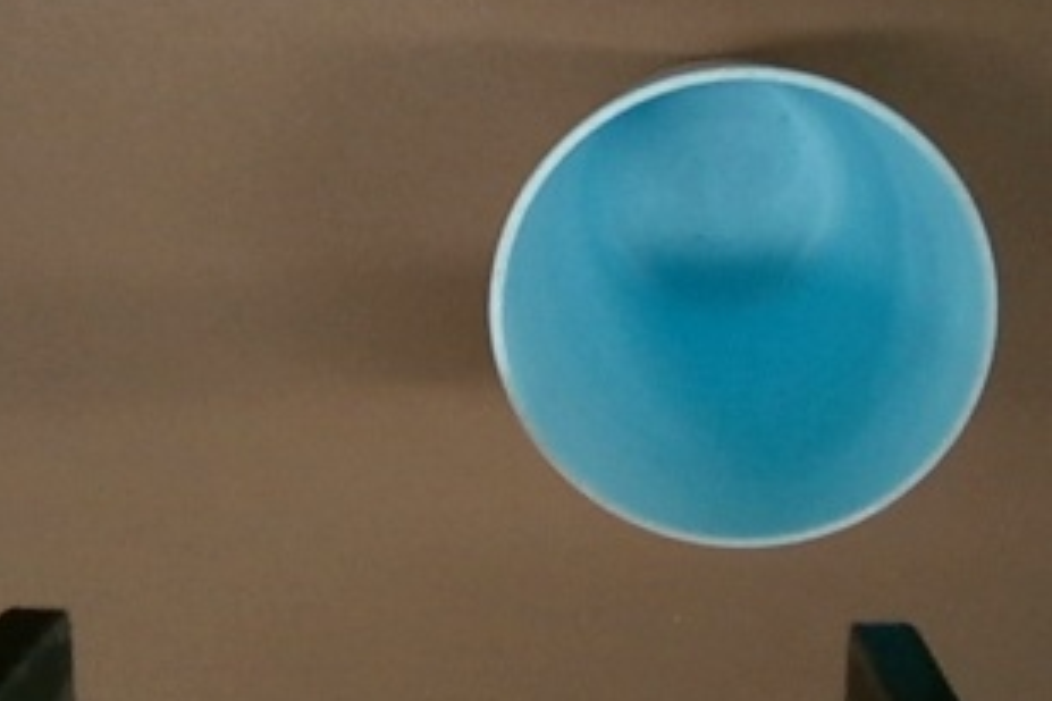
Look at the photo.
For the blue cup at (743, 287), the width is 8 centimeters.
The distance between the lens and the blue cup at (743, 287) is 28 centimeters.
